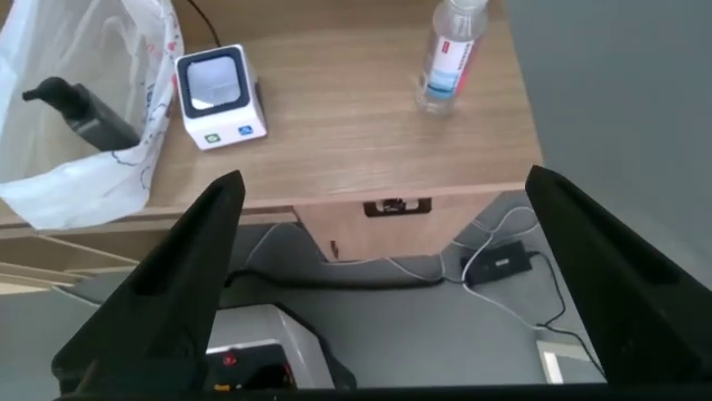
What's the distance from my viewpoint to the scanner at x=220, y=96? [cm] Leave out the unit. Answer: 47
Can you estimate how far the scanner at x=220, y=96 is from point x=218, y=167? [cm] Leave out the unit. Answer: 10
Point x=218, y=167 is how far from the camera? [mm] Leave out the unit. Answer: 504
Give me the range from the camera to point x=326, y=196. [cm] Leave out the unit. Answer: 49
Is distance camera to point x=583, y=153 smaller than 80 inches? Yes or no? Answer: Yes.
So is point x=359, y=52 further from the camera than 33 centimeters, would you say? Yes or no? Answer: Yes.
